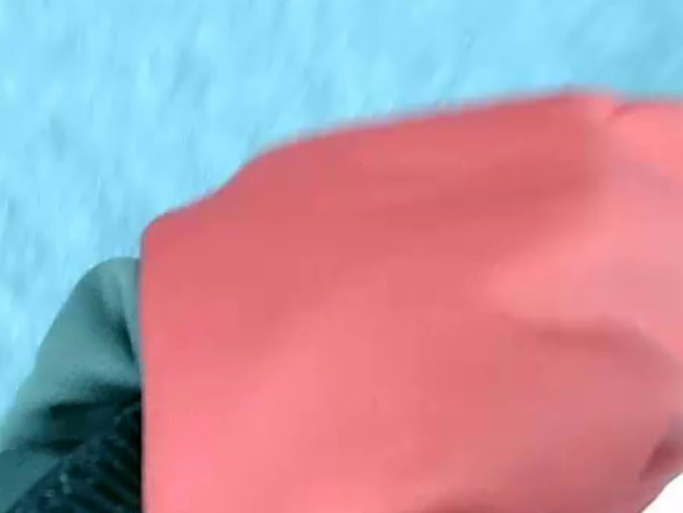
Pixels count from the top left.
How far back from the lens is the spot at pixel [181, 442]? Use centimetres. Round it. I'd estimate 9 centimetres.
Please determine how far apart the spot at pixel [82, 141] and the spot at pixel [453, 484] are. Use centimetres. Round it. The distance is about 23 centimetres.
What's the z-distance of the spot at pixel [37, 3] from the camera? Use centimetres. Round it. About 28 centimetres.
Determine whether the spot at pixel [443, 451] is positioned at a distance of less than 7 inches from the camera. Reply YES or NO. YES
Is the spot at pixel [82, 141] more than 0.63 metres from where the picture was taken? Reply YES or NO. NO
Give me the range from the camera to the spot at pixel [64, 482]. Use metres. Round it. The camera is 0.09 metres from the spot at pixel [64, 482].
